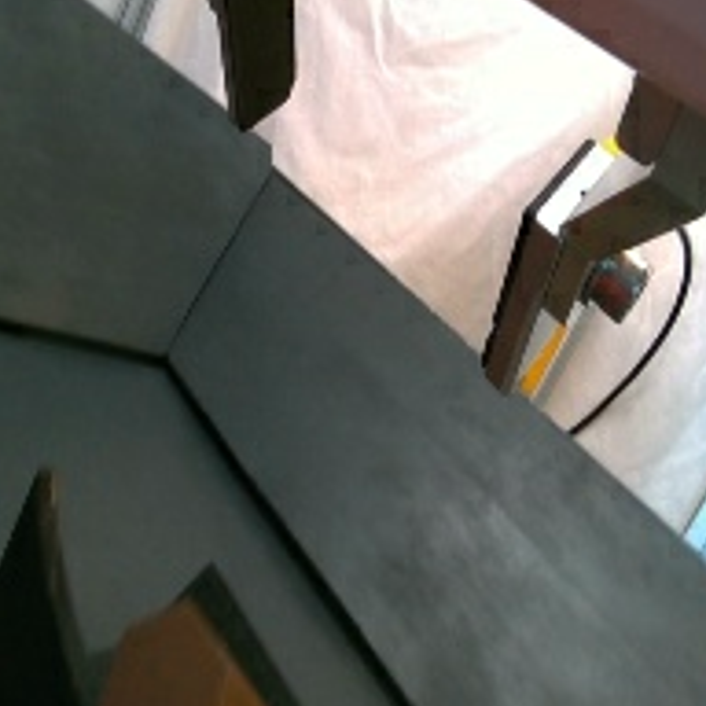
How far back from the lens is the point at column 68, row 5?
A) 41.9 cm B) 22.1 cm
A
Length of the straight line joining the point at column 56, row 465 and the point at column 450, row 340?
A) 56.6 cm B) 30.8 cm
B
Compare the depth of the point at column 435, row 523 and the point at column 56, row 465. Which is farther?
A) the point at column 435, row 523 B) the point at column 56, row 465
A
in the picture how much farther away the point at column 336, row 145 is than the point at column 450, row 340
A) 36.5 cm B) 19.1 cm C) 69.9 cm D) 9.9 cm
B
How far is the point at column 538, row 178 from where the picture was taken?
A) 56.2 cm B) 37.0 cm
A
